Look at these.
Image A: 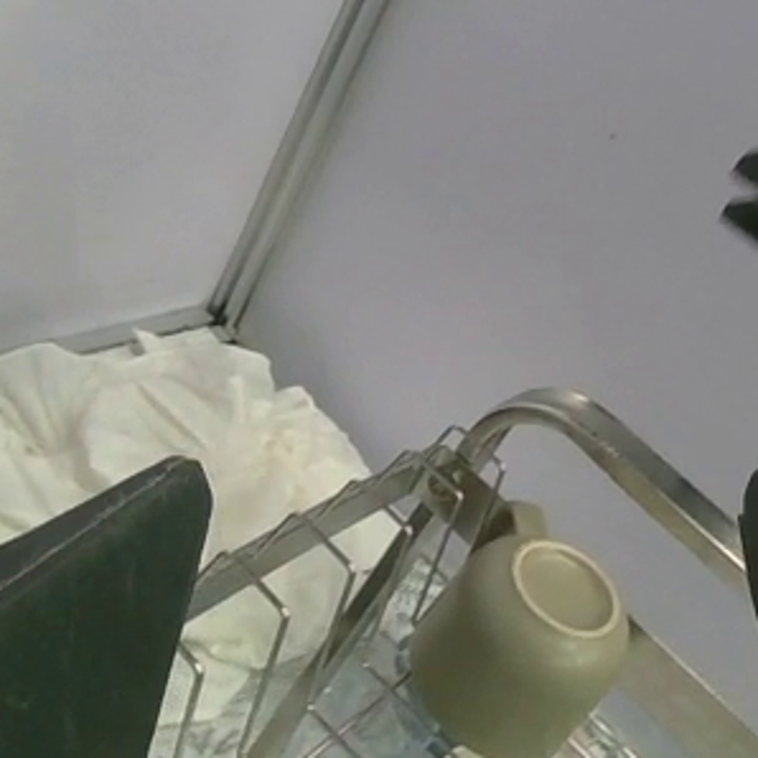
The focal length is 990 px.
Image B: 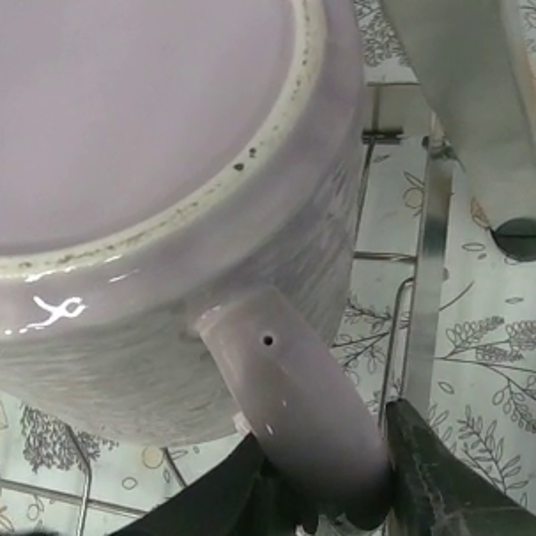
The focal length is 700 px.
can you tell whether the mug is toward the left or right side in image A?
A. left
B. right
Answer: B. right
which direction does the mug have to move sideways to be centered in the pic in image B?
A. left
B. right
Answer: B. right
